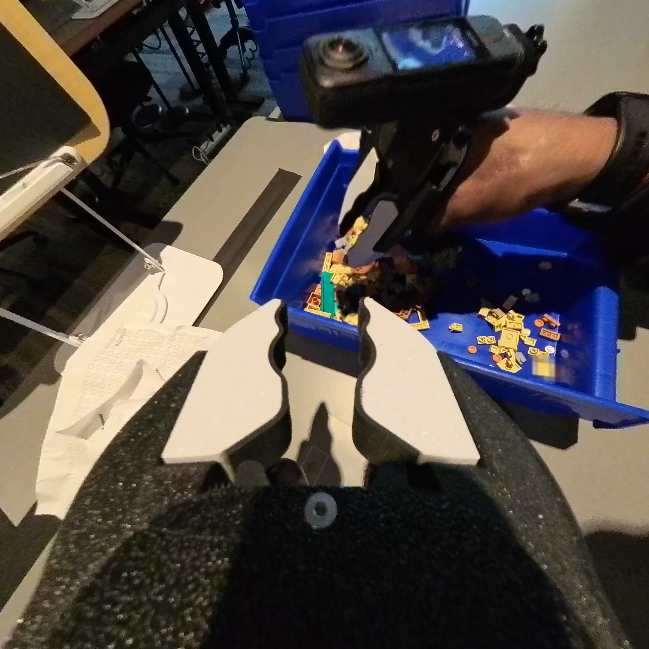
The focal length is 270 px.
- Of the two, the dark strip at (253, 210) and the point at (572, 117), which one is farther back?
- The dark strip at (253, 210)
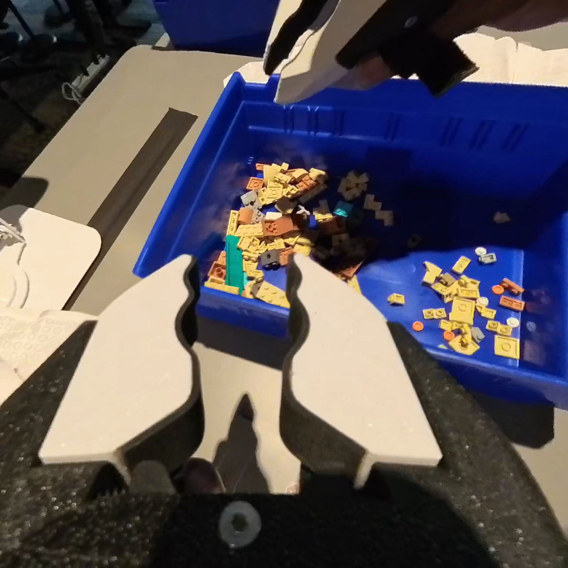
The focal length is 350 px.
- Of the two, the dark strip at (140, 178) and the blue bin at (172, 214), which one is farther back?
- The dark strip
